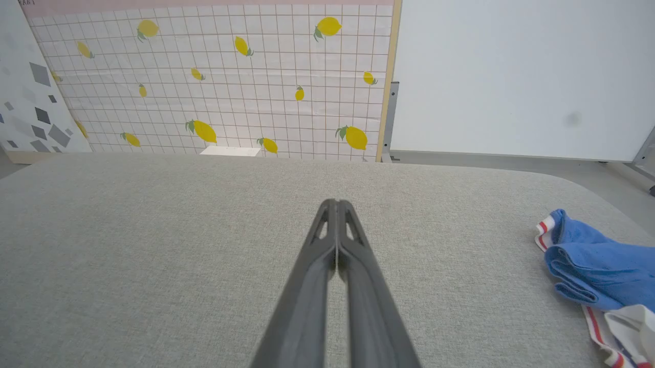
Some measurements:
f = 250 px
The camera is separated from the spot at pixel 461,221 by 305 mm.
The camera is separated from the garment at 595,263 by 221 mm.
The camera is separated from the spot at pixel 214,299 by 215 mm.
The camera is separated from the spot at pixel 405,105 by 974 mm.
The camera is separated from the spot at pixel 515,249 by 271 mm.
